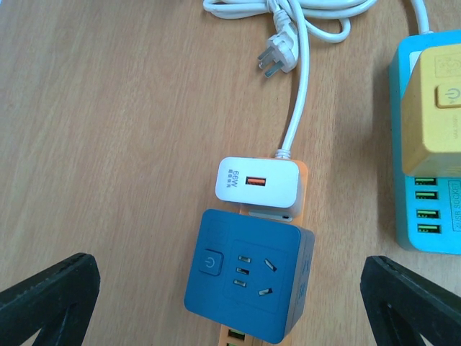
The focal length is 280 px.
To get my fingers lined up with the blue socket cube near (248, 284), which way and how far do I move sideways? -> Right by 0.4 inches
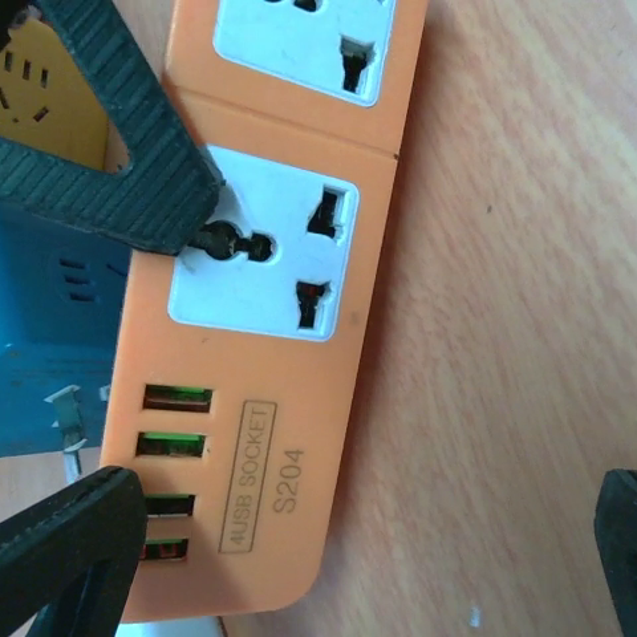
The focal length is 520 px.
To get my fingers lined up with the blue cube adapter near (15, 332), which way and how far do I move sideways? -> Left by 3.4 inches
